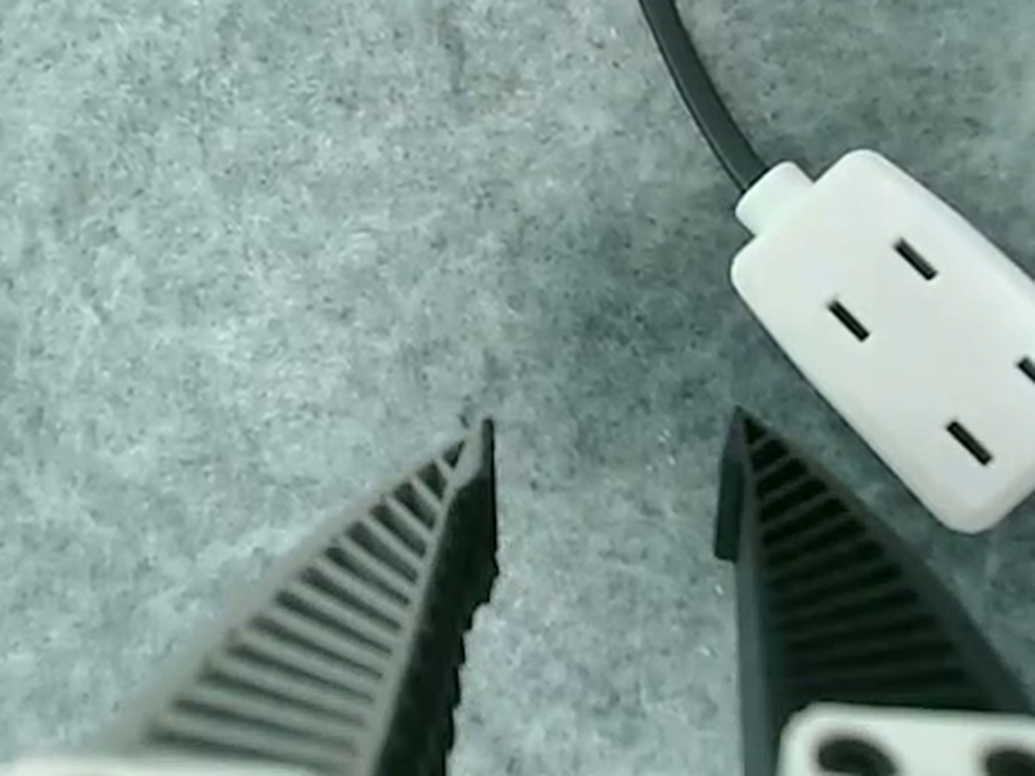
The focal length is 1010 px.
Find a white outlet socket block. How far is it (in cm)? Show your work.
Location: (973, 385)
Endpoints: (831, 405), (991, 245)
Apparent span = sqrt((991 - 831)^2 + (405 - 245)^2) = 226 px
Real span ≈ 2.9 cm
Depth = focal length * real span / apparent span = 1010 * 2.9 / 226 = 13.0 cm
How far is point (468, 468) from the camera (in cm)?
11.6
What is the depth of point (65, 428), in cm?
18.6
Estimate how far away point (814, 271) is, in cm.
13.7
